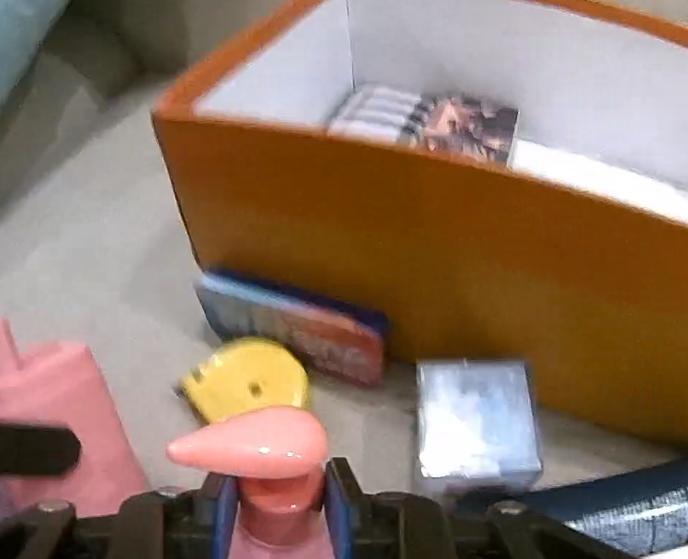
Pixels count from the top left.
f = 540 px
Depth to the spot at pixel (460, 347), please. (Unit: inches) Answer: roughly 8.4 in
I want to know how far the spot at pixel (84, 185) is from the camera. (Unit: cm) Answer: roughly 37.0 cm
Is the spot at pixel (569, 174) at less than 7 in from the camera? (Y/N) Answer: N
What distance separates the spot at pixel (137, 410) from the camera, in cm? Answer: roughly 23.9 cm
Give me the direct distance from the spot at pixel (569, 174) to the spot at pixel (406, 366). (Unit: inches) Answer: roughly 6.6 in
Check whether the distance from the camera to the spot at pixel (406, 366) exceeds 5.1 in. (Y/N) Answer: Y
